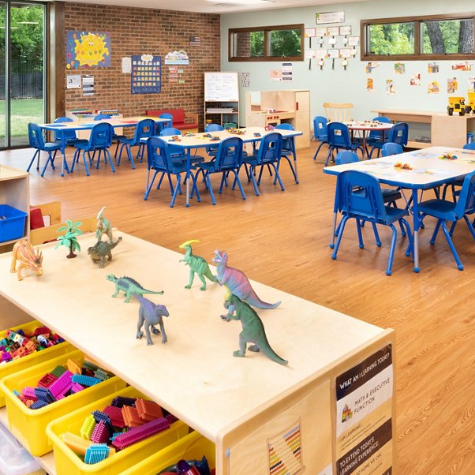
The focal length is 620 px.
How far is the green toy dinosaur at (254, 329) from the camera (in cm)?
141.8
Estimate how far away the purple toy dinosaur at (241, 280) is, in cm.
153.1
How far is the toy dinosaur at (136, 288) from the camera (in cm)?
173.3
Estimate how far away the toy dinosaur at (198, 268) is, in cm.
181.3
